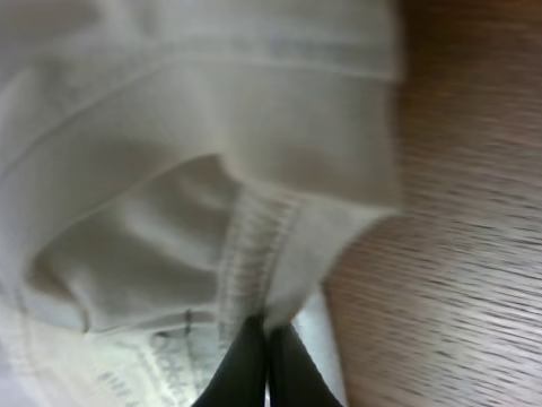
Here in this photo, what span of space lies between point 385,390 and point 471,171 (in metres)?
0.08

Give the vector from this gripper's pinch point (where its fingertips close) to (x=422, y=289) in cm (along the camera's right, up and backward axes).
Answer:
(4.3, 1.1, -0.5)

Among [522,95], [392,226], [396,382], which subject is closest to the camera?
[522,95]

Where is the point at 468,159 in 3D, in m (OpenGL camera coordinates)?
(0.044, 0.010, -0.081)

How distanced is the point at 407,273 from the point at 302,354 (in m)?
0.04

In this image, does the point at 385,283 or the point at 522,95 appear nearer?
the point at 522,95

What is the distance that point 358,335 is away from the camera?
114 millimetres

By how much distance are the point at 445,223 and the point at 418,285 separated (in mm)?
20

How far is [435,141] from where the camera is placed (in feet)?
0.27

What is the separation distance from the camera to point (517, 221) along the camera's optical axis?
83 millimetres

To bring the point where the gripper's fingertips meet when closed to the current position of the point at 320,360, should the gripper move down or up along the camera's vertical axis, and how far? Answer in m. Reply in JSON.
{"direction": "down", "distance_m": 0.019}

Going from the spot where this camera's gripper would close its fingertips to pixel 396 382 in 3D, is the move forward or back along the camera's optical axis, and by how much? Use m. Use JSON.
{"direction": "forward", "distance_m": 0.023}

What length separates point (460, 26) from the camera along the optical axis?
71 mm

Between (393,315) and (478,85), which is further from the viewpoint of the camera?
(393,315)

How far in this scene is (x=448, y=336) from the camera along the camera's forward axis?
10.3 centimetres

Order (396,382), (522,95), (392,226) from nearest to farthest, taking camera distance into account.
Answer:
(522,95) → (392,226) → (396,382)

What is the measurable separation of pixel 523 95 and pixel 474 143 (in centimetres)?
1.2

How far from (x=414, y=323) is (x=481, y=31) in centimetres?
7.6

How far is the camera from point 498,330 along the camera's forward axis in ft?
0.32

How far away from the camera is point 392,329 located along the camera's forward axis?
109 millimetres

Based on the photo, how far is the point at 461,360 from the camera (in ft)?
0.35

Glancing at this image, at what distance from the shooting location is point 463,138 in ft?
0.26

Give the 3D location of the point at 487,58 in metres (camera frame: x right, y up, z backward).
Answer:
(0.042, 0.028, -0.072)

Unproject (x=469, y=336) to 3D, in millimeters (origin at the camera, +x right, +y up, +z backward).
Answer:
(55, -37, -101)

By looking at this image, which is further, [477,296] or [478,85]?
[477,296]

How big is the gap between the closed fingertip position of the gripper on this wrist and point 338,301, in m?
0.03

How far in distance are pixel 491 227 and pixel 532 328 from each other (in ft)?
0.10
